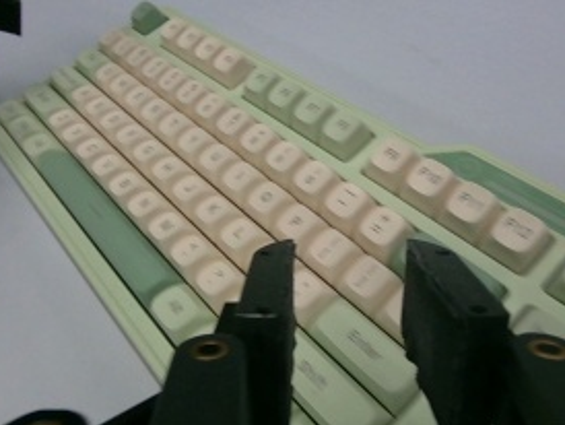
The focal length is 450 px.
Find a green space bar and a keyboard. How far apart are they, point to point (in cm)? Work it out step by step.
Green space bar: at (145, 273), depth ≈ 18.0 cm
Keyboard: at (184, 157), depth ≈ 21.7 cm
Difference across the image ≈ 5.4 cm
Depth difference = 21.7 - 18.0 = 3.7 cm
Total distance = √(difference across the image² + depth difference²) = √(5.4² + 3.7²) = 6.5 cm
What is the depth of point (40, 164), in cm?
23.2
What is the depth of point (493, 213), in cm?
16.0
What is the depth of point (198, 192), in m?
0.197
